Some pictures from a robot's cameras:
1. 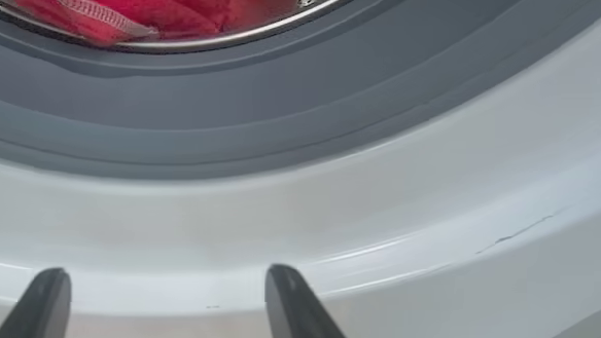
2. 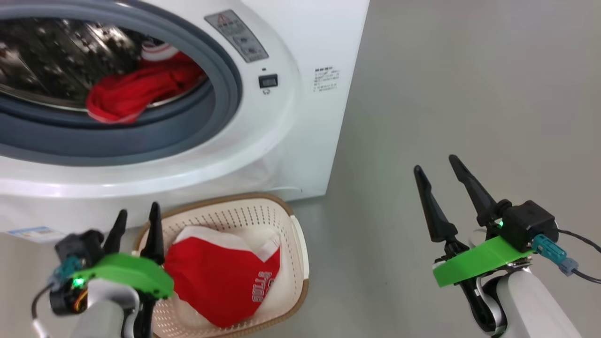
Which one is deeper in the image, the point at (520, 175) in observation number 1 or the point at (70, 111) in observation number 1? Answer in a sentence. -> I'd go with the point at (520, 175) in observation number 1.
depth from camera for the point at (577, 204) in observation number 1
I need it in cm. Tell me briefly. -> About 26.3 centimeters from the camera.
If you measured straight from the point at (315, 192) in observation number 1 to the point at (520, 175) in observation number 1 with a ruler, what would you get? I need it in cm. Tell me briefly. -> roughly 8.7 centimeters
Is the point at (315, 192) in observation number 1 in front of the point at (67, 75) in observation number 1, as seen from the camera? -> No
